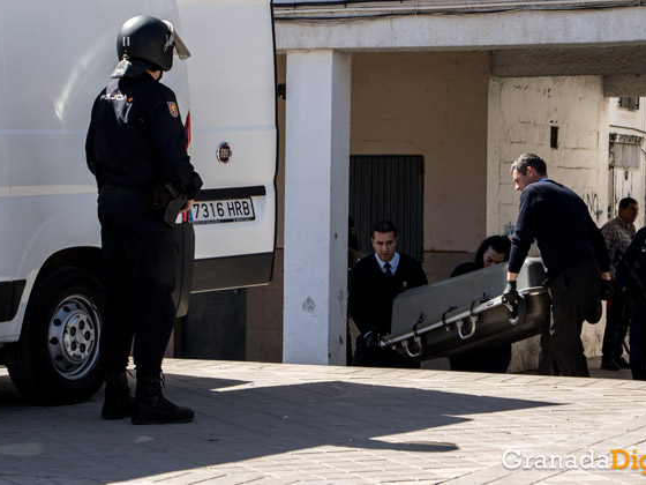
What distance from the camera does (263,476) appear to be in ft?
19.5

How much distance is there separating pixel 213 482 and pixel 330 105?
5922mm

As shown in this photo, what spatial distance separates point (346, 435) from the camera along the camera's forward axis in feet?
23.3

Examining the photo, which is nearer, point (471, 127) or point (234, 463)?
point (234, 463)

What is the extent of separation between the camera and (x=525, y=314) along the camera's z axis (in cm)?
1016

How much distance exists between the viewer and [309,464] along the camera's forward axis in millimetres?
6238

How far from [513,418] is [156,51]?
8.67 feet

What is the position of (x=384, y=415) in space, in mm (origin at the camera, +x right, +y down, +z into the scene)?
(328, 916, 7856)

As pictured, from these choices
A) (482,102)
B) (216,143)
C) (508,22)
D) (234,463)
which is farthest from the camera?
(482,102)

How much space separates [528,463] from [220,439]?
152cm

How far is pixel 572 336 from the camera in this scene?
32.9 ft

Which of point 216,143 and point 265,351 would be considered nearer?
point 216,143

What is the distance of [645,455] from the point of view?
645 cm

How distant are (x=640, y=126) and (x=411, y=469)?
23.5 metres

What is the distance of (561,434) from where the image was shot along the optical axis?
7157 millimetres

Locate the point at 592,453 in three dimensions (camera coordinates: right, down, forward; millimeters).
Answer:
(1177, 920, 6466)

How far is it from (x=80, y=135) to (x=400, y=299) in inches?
146

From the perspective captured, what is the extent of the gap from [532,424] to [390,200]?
8.05 m

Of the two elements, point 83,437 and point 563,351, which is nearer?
point 83,437

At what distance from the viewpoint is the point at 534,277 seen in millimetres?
10189

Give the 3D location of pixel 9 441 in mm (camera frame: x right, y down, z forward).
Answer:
(-1439, 915, 6796)

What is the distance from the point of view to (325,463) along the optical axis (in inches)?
247

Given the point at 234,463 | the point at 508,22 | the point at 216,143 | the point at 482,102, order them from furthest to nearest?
1. the point at 482,102
2. the point at 508,22
3. the point at 216,143
4. the point at 234,463
